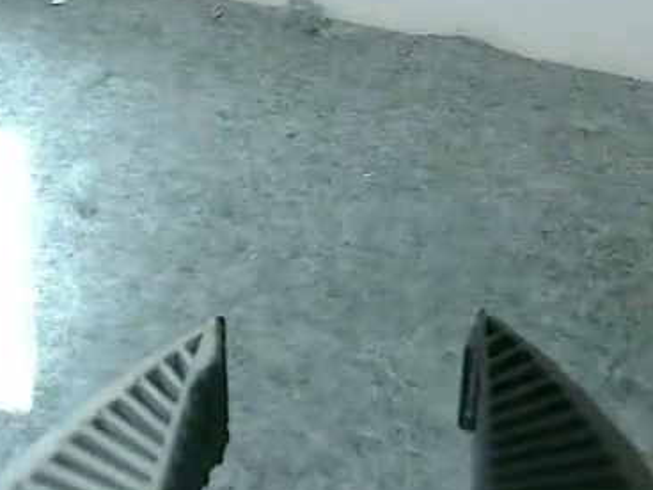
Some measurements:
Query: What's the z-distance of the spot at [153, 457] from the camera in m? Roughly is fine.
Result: 0.10 m.
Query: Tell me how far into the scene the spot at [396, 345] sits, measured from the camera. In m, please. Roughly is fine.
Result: That's 0.35 m.
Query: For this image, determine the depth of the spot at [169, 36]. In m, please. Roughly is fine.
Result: Approximately 0.53 m.
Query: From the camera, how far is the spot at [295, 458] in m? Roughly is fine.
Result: Approximately 0.30 m.
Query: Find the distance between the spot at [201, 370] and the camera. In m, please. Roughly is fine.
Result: The camera is 0.11 m from the spot at [201, 370].
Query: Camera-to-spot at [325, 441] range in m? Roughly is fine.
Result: The spot at [325, 441] sits about 0.31 m away.
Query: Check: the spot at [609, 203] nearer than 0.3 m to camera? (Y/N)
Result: N
